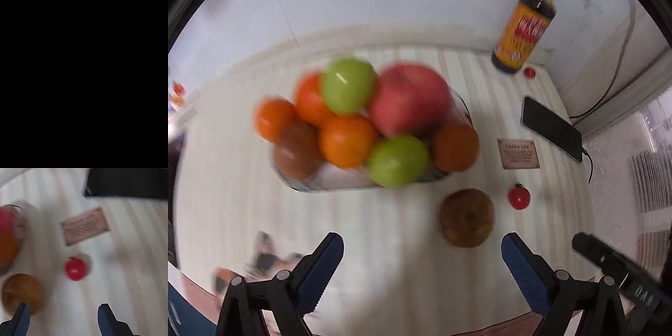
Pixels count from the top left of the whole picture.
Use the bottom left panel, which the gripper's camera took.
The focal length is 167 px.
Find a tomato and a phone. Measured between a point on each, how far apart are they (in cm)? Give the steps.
Tomato: at (76, 268), depth ≈ 21.7 cm
Phone: at (130, 183), depth ≈ 22.8 cm
Difference in the image plane ≈ 16.3 cm
Depth difference = 22.8 - 21.7 = 1.1 cm
Distance = sqrt(difference in the image plane^2 + depth difference^2) = sqrt(16.3^2 + 1.1^2) = 16.3 cm
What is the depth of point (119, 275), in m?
0.213
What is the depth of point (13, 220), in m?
0.309
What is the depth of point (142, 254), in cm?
20.5
